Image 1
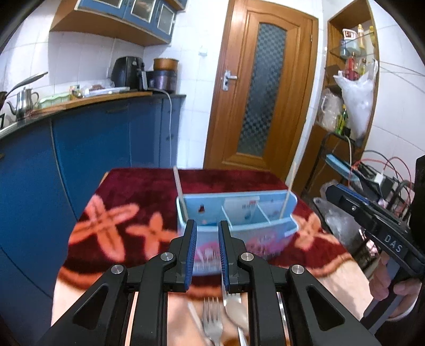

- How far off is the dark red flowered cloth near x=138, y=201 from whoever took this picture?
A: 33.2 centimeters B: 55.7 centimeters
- A
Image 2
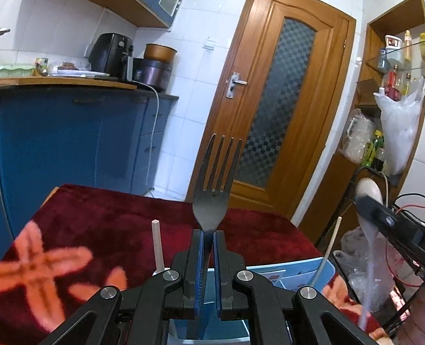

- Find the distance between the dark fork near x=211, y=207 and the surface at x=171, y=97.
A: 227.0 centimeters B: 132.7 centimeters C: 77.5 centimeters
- B
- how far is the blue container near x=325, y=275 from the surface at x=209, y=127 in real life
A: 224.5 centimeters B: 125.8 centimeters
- B
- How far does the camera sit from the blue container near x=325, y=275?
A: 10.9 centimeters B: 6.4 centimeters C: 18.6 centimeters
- C
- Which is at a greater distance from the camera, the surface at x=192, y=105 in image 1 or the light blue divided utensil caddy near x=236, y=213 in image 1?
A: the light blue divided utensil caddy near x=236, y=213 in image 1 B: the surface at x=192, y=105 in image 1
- B
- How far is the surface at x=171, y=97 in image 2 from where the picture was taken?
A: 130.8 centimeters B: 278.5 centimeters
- A
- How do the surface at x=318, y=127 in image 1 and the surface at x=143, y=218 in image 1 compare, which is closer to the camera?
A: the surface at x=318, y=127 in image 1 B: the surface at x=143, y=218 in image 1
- B
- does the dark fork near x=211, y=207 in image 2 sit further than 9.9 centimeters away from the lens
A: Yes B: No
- A
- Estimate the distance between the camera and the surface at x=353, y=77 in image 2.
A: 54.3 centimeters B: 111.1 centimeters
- B
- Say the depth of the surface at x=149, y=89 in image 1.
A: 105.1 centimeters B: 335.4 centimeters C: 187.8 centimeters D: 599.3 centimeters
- A
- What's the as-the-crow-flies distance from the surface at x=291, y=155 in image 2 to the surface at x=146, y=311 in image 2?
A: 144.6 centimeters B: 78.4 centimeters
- A
